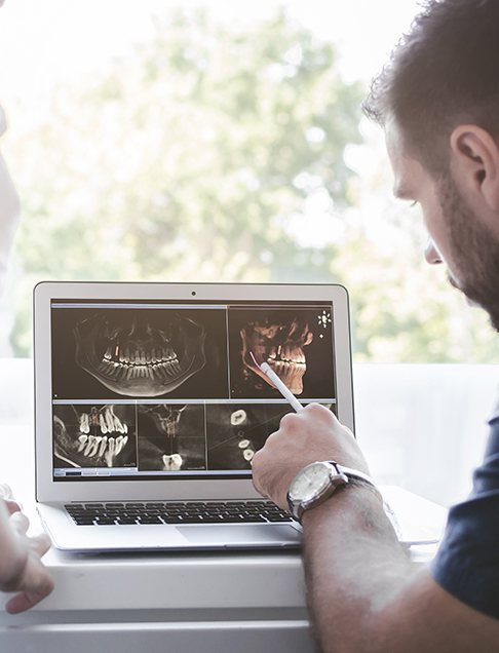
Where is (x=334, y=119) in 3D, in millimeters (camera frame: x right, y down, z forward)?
(609, -1487, 6582)

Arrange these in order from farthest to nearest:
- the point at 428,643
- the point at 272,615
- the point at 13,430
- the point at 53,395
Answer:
the point at 13,430 → the point at 53,395 → the point at 272,615 → the point at 428,643

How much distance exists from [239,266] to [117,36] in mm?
1777

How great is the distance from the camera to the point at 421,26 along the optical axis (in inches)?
34.9

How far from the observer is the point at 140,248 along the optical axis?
6.44m

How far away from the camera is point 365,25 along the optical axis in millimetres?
5512

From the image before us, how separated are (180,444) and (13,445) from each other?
35 centimetres

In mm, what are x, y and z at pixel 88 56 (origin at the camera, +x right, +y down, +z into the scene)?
(-1087, -1823, 6191)

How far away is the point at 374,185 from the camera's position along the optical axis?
20.7 ft

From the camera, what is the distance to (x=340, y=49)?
21.2 ft

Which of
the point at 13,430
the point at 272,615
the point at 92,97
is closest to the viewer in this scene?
the point at 272,615

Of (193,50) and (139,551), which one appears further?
(193,50)

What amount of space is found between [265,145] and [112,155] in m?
1.10

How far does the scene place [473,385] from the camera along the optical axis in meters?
1.59

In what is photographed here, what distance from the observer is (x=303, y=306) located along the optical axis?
1.25 meters

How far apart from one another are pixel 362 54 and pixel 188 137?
51.4 inches

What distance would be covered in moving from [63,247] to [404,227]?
7.60 feet

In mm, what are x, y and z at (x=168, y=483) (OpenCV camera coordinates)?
(-102, 197, 1154)

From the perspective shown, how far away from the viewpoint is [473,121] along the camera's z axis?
2.65ft

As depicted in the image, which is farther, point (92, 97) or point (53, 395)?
point (92, 97)

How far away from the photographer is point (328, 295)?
1.25 meters

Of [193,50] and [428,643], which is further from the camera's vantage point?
[193,50]

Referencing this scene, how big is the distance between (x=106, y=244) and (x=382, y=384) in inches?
196
